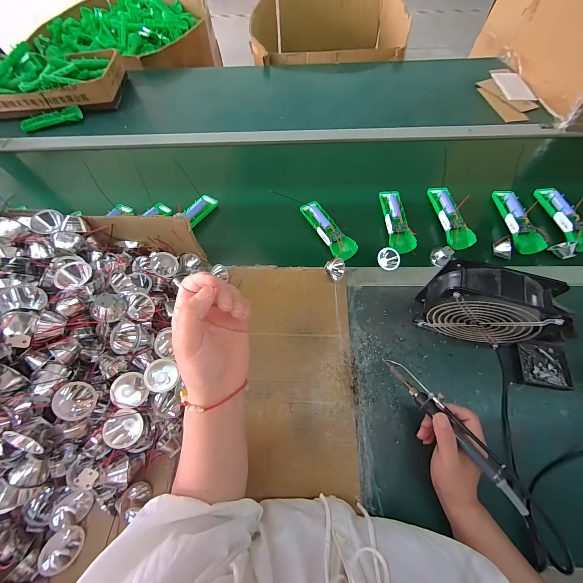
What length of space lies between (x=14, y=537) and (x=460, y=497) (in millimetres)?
499

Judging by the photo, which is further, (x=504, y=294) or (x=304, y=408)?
(x=304, y=408)

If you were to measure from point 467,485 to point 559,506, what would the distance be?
5.73 inches

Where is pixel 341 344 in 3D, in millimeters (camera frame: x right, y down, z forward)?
(85, 89, 445)

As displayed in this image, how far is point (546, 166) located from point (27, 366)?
109.8 cm

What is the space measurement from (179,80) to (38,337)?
3.319 feet

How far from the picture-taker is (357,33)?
1081 mm

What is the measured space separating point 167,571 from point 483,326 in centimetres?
44.7

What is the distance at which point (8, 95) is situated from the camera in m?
0.692

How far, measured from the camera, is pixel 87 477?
12.16 inches

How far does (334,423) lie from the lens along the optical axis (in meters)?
0.391

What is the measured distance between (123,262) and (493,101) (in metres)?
0.940

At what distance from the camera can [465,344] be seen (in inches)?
17.38

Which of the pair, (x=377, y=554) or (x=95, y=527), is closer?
(x=377, y=554)

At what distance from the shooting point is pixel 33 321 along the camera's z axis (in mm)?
307

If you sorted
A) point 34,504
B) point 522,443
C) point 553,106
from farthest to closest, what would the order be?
point 553,106 > point 522,443 > point 34,504

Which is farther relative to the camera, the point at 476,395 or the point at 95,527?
the point at 476,395

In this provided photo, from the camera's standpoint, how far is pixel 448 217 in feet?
1.733

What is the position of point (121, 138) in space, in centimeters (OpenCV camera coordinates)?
(-53.1, -47.8, 82.6)

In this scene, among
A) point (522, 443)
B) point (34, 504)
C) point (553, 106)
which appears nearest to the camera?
point (34, 504)

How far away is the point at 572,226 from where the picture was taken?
48.5 centimetres

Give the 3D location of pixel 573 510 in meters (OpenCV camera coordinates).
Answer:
(0.351, 0.272, 0.329)

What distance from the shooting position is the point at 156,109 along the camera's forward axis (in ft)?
3.056
